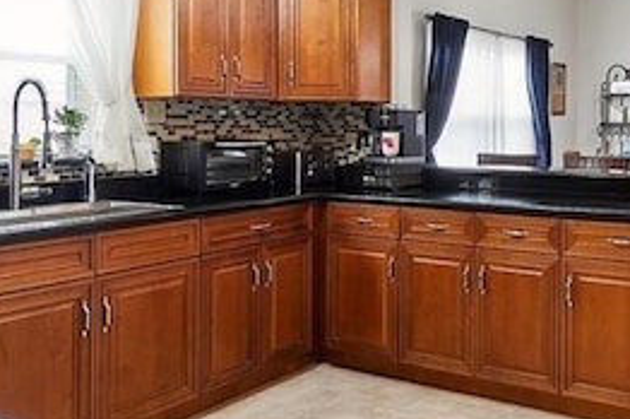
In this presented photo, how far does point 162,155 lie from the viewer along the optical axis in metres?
4.03

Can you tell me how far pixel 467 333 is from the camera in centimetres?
351

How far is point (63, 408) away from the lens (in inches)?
122

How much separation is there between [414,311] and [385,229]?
1.33ft

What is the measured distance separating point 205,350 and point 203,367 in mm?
68

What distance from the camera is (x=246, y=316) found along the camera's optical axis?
12.2 ft

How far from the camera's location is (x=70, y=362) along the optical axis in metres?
3.10

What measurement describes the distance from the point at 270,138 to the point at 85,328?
175 cm

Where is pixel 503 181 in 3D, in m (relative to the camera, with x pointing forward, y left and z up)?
(3.83, -0.96, 0.13)

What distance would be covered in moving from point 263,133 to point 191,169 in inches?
28.0

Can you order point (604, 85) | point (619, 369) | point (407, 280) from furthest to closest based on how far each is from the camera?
1. point (604, 85)
2. point (407, 280)
3. point (619, 369)

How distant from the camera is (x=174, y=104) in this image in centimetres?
411

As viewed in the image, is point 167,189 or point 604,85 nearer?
point 167,189

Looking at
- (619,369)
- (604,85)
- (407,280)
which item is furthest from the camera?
(604,85)

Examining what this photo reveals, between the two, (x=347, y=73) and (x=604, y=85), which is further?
(x=604, y=85)

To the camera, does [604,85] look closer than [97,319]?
No

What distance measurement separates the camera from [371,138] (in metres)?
4.65

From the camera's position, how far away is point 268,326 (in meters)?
3.80

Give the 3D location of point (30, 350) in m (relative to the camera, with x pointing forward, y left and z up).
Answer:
(2.98, 0.94, -0.46)

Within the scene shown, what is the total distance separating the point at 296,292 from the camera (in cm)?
395

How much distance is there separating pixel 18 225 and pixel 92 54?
937 millimetres

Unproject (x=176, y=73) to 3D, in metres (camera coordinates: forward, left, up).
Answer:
(3.73, 0.63, 0.65)

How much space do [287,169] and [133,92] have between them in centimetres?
94
